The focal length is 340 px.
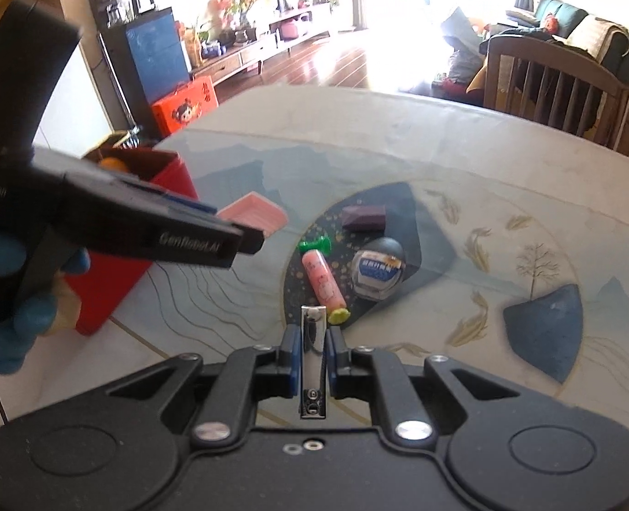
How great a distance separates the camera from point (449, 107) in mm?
438

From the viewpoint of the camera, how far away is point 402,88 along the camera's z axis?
2.369 meters

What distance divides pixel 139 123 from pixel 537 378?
2.415m

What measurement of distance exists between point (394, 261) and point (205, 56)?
9.088ft

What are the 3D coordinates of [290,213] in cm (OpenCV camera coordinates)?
(-2.2, -3.9, 31.5)

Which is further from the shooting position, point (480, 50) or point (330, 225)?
point (480, 50)

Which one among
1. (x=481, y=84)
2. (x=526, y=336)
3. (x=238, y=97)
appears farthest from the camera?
(x=481, y=84)

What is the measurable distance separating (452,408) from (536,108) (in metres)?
1.175

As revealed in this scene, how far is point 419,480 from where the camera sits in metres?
0.045

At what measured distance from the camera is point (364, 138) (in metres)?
0.392

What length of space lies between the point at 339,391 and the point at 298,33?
3.905 meters

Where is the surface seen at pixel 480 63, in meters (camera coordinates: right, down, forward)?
(1.103, -1.273, 1.824)

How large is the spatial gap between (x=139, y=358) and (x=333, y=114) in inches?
15.18

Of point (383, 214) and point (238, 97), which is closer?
point (383, 214)

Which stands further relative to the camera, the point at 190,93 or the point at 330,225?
the point at 190,93

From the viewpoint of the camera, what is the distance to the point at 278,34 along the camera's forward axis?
2.984 metres

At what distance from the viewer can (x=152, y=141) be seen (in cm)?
202.2

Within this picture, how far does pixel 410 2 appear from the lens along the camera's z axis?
332.2 centimetres

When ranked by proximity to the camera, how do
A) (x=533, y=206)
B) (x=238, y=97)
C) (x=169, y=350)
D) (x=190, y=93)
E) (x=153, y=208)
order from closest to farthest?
1. (x=153, y=208)
2. (x=169, y=350)
3. (x=533, y=206)
4. (x=238, y=97)
5. (x=190, y=93)

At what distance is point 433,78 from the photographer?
231.4 centimetres

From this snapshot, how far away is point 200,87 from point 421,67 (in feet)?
6.376

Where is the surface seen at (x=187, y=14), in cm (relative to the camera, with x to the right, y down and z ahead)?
(-105.9, -201.5, 219.6)

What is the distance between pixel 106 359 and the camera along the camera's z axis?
226 mm
